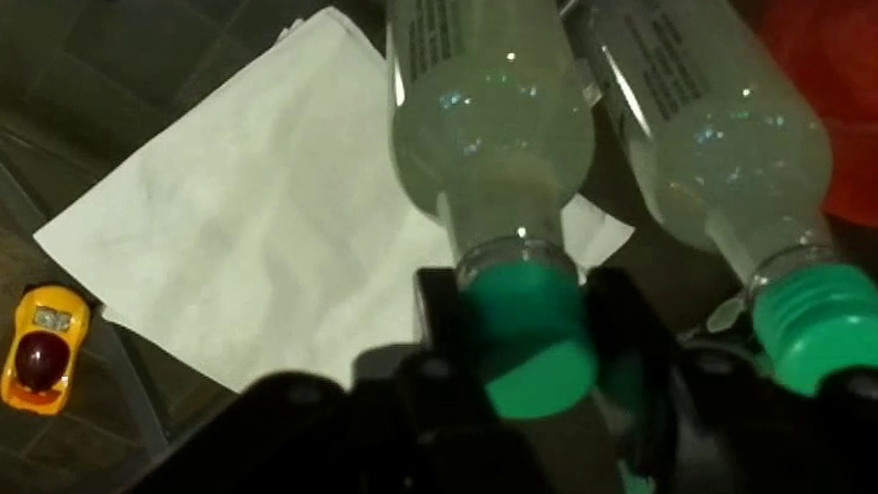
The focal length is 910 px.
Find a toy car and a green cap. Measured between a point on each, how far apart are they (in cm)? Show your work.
Toy car: at (53, 310), depth ≈ 37.5 cm
Green cap: at (827, 329), depth ≈ 18.8 cm
Offset across the image ≈ 22.5 cm
Depth offset = 37.5 − 18.8 = 18.7 cm
Straight-line distance = √(offset across the image² + depth offset²) = √(22.5² + 18.7²) = 29.3 cm
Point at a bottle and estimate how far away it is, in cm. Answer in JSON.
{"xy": [718, 121], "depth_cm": 22.6}
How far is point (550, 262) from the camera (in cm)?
16.6
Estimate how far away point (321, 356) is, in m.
0.404
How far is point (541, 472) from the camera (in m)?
0.097
